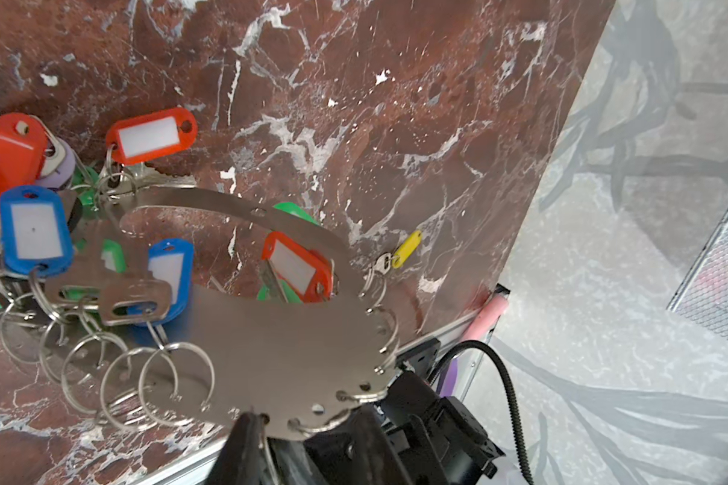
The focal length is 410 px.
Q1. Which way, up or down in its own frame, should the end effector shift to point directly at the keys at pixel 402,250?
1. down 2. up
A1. 1

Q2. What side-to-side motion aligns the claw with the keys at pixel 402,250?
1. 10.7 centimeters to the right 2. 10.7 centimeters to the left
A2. 1

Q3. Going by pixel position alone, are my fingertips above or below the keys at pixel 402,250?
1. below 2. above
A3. 1

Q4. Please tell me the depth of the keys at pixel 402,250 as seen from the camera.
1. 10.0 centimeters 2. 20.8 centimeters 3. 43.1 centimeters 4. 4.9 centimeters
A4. 3

